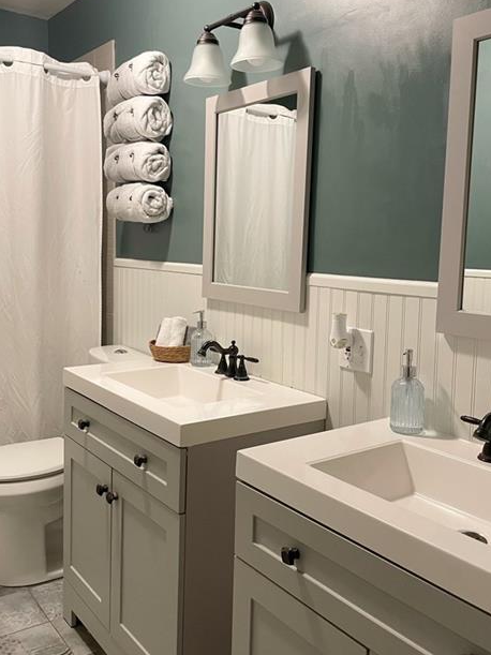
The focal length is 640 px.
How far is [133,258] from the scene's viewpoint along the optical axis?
2.85 metres

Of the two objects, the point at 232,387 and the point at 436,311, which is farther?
the point at 232,387

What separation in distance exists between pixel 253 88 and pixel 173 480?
1.25 m

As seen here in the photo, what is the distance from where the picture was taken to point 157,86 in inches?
96.7

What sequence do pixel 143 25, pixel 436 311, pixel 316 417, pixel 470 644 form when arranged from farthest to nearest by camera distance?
pixel 143 25 > pixel 316 417 > pixel 436 311 > pixel 470 644

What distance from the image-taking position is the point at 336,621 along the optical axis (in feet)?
3.76

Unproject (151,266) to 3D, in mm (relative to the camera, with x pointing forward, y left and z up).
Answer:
(2703, 399, 261)

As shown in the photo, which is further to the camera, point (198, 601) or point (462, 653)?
point (198, 601)

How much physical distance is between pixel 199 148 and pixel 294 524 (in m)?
1.57

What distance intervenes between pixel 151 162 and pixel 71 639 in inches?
68.3

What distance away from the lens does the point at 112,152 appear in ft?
8.87

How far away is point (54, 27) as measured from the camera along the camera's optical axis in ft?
11.3

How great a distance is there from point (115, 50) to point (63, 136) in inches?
17.9

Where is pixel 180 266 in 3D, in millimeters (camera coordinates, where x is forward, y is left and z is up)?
(2508, 256, 242)

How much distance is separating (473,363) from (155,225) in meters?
1.59

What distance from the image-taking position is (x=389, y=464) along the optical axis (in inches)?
57.3

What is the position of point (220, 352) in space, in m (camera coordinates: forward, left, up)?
(2.12, 0.08, -0.08)

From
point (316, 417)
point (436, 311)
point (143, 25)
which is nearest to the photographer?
point (436, 311)

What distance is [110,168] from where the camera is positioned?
2687 mm

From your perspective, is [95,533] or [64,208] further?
[64,208]

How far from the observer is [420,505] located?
141cm

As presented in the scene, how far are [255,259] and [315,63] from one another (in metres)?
0.63

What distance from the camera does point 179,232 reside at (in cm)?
252
